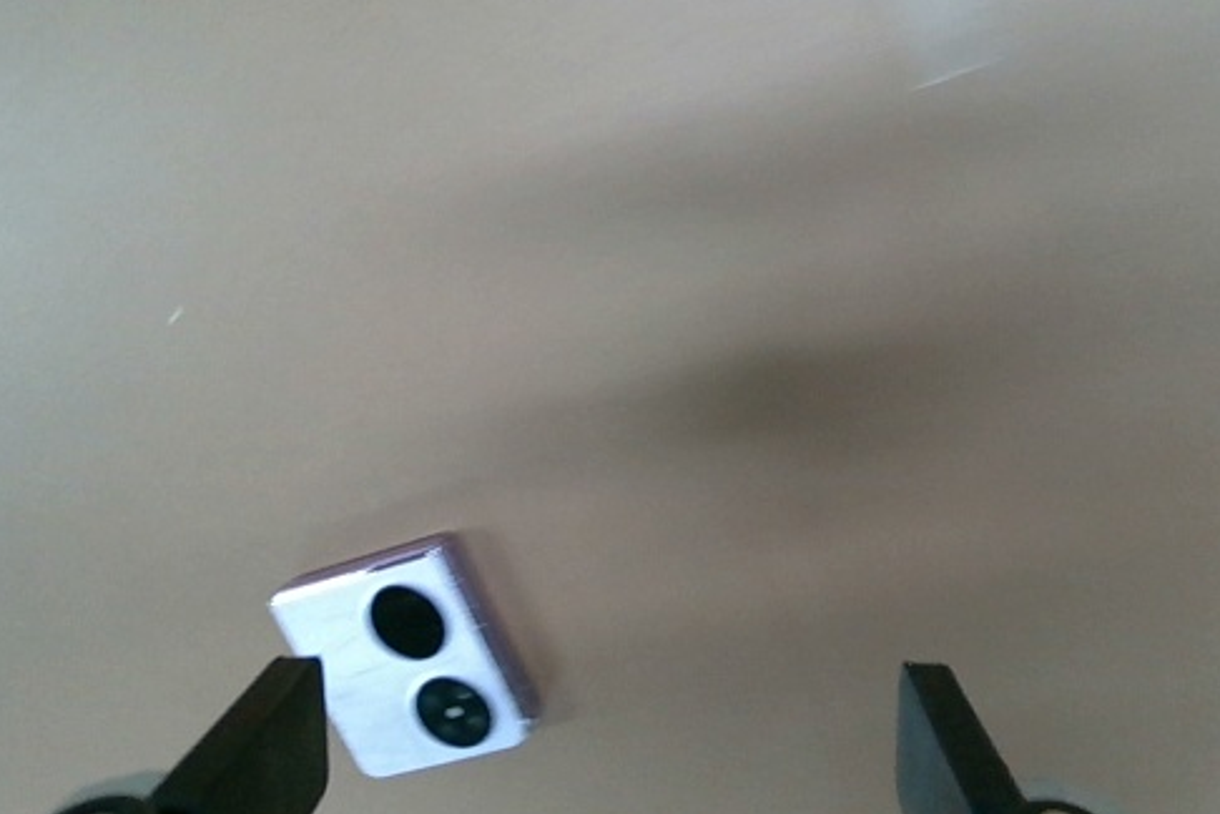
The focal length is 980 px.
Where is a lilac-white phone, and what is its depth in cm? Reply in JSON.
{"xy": [407, 651], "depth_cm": 35.5}
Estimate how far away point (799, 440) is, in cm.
32.4
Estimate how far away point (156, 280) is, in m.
0.344
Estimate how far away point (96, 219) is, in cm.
34.1
